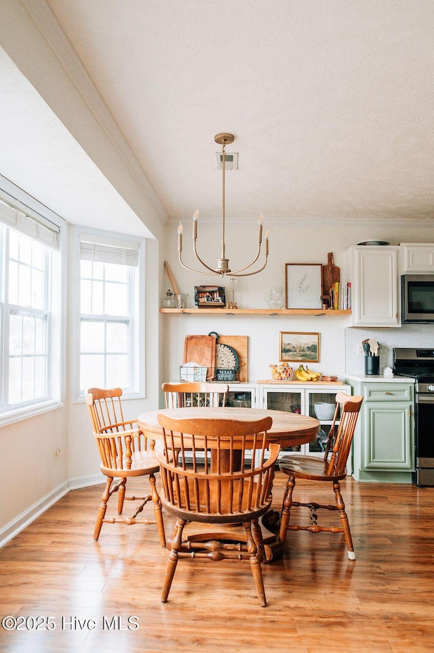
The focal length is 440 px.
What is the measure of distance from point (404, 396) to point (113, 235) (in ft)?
10.2

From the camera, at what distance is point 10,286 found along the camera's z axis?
3.06 m

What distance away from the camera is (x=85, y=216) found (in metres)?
3.71

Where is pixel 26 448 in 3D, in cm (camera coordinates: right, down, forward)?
(-132, 84, 308)

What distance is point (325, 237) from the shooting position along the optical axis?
16.3ft

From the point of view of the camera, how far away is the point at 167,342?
16.3 feet

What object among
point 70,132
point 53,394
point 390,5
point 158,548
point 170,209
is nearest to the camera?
point 390,5

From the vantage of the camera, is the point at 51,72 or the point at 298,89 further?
the point at 298,89

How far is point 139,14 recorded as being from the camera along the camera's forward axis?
1852mm

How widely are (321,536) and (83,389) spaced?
2335mm

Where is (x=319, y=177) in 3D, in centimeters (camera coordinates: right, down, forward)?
(85, -124, 370)

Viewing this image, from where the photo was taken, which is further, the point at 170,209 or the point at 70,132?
the point at 170,209

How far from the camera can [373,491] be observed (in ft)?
12.7

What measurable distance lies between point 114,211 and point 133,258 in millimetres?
838

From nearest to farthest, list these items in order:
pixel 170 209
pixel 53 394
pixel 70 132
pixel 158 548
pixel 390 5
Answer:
pixel 390 5 → pixel 70 132 → pixel 158 548 → pixel 53 394 → pixel 170 209

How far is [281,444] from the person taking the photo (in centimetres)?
242

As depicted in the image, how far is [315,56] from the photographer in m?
2.10

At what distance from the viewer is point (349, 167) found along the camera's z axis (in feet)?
11.3

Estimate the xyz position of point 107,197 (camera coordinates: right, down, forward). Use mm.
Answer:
(-797, -935, 3232)

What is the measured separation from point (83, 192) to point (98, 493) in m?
2.39

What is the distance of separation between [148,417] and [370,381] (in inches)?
89.1

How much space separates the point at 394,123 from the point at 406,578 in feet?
8.62

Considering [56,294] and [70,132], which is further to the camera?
[56,294]
